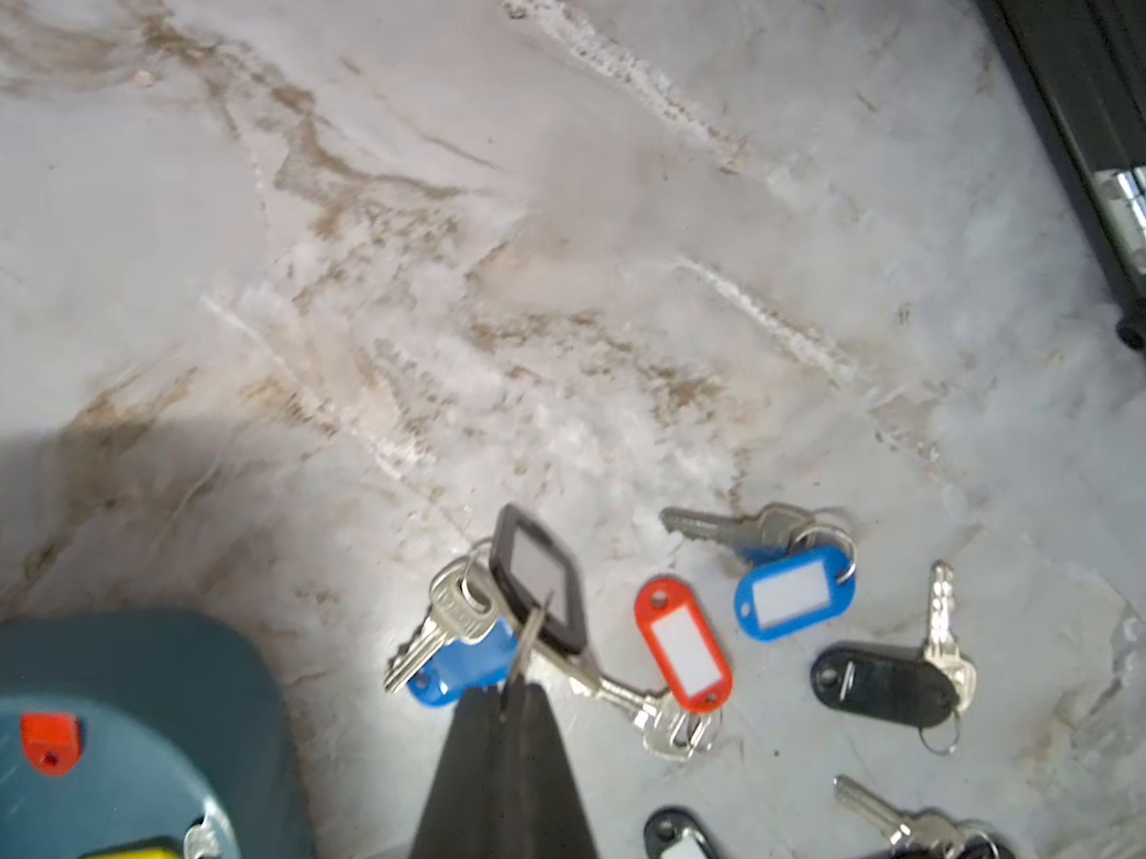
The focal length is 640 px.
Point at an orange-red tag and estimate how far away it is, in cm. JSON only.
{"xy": [41, 736], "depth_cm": 23.4}
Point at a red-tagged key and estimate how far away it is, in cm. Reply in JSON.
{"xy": [674, 626], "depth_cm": 22.4}
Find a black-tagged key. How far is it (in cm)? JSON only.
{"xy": [870, 681], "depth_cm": 22.4}
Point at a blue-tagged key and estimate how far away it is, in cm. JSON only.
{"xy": [471, 665], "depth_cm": 22.5}
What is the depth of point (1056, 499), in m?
0.216
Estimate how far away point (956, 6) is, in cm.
19.3
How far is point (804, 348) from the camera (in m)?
0.211
